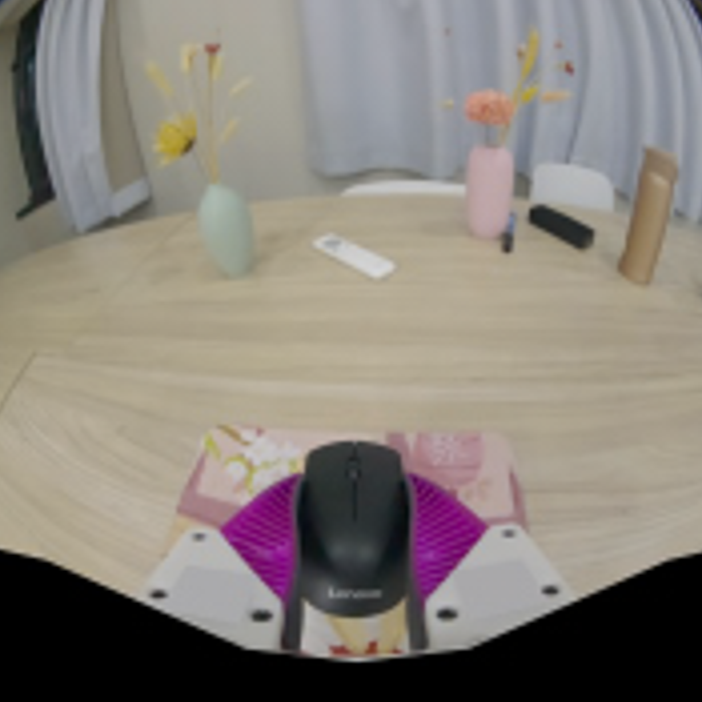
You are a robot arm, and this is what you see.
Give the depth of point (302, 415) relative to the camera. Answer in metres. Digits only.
0.296
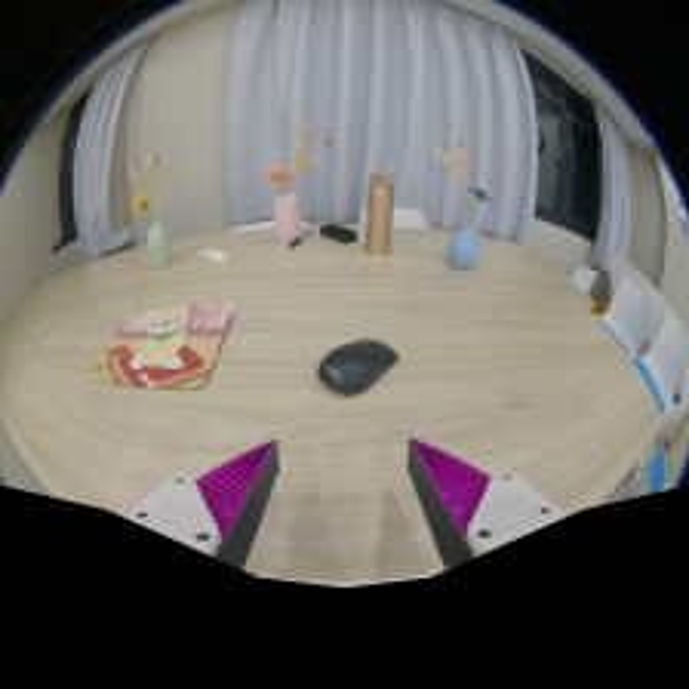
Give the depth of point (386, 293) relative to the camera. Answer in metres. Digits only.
0.506
